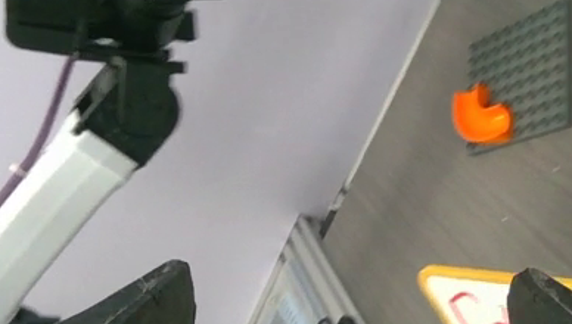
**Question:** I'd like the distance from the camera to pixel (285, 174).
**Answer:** I'd say 36.0 in.

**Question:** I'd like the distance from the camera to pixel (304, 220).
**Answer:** I'd say 37.6 in.

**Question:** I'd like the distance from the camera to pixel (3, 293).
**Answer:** I'd say 20.6 in.

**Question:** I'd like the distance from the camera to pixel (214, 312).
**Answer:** I'd say 39.5 in.

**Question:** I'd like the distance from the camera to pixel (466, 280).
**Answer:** I'd say 14.6 in.

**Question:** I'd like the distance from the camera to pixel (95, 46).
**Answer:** I'd say 18.7 in.

